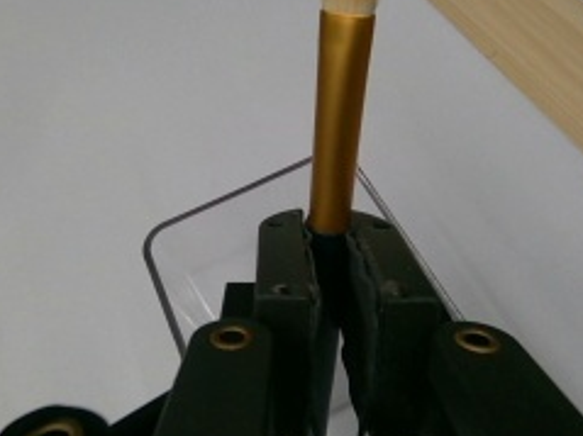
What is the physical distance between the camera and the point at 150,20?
1.109ft

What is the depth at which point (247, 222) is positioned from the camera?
150 mm

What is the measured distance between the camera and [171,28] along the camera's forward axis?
13.09 inches

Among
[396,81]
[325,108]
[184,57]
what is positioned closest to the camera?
[325,108]

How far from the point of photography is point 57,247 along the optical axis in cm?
25.8

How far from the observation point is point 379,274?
8.3 centimetres

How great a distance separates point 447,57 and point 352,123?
0.239m

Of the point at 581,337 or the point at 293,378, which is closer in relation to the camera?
the point at 293,378

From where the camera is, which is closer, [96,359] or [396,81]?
[96,359]

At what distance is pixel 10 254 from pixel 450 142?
0.749 feet

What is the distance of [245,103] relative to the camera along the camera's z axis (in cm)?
29.4

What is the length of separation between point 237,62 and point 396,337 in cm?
26.4

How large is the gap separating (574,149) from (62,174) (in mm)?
264

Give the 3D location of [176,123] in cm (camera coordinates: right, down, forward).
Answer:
(-6.4, -5.3, 29.2)

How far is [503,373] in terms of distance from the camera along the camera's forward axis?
0.065 meters

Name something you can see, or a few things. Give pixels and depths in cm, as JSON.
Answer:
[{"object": "gold-ferruled makeup brush", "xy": [335, 130], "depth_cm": 8.8}]

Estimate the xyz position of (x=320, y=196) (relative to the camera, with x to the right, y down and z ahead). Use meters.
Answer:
(0.005, -0.004, 0.095)

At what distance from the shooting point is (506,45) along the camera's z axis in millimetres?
333
